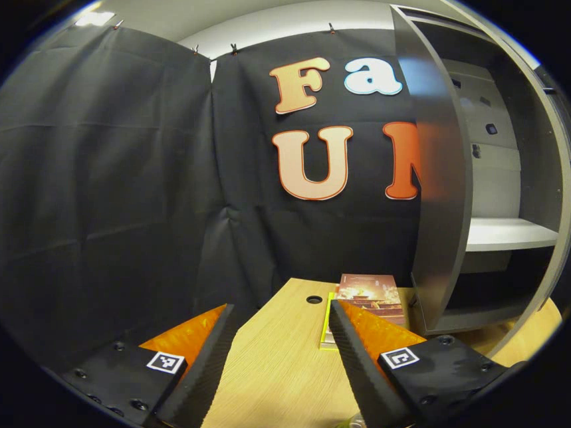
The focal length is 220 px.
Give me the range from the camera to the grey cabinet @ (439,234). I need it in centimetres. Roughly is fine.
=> Roughly 36 cm from the viewpoint.
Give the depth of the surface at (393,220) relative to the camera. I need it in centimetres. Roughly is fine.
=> It's about 69 cm away.
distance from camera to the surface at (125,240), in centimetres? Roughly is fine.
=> It's roughly 52 cm from the lens.
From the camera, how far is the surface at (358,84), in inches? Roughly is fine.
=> About 25 in.
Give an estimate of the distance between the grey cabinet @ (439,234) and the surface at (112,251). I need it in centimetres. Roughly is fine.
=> 86 cm
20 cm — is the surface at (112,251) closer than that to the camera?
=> no
